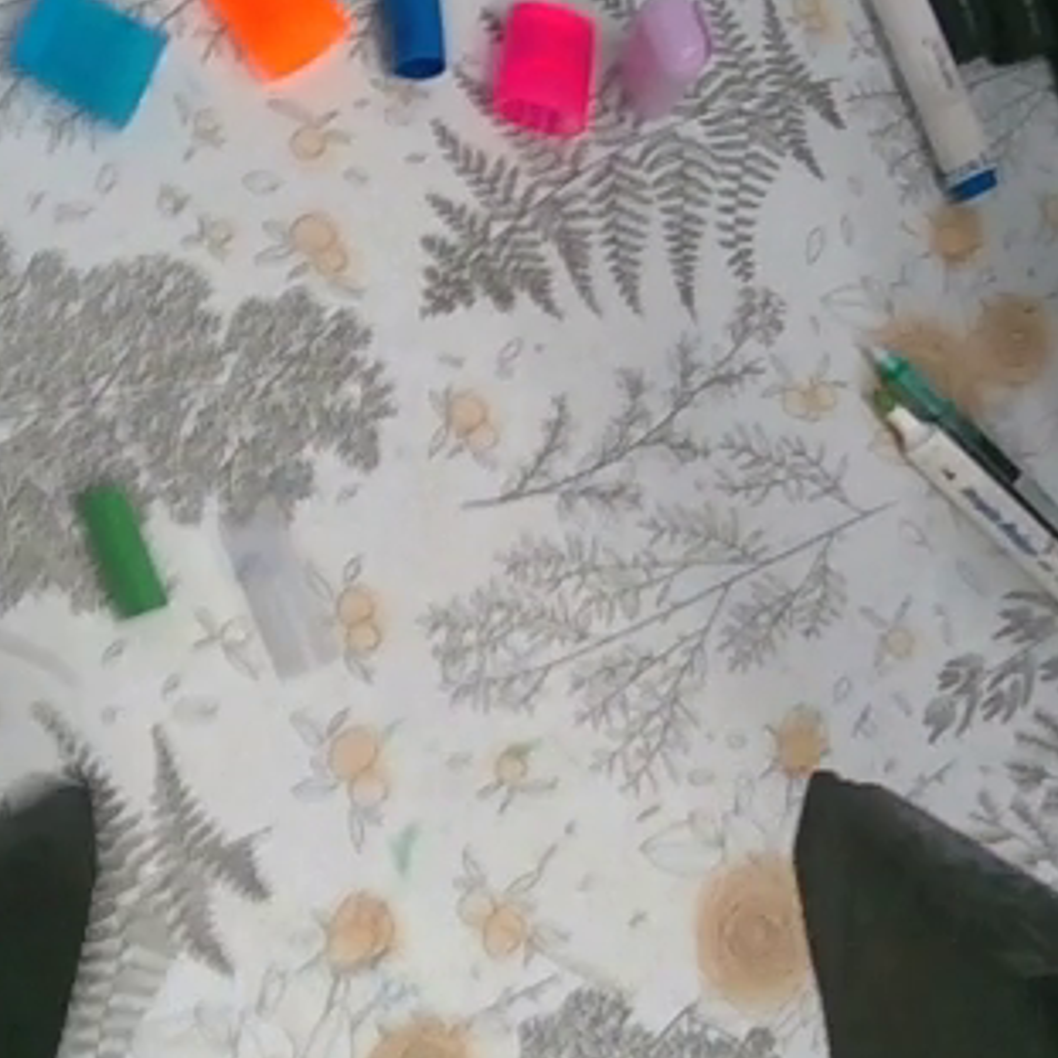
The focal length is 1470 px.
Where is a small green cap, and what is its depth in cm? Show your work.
Pixel: (117, 552)
Opposite edges: (96, 485), (143, 613)
Apparent span = √((143 - 96)² + (613 - 485)²) = 136 px
Physical span ≈ 3.2 cm
Distance from the camera = focal length × physical span / apparent span = 1470 × 3.2 / 136 = 34.6 cm
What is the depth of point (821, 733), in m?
0.421
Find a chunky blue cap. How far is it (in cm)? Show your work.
Pixel: (90, 49)
Opposite edges: (23, 20), (150, 84)
Apparent span = √((150 - 23)² + (84 - 20)²) = 142 px
Physical span ≈ 3.2 cm
Distance from the camera = focal length × physical span / apparent span = 1470 × 3.2 / 142 = 33.1 cm
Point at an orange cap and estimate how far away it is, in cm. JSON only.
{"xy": [270, 5], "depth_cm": 36.6}
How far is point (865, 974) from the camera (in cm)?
12.8
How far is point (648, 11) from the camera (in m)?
0.378
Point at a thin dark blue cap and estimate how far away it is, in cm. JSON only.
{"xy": [413, 8], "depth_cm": 37.9}
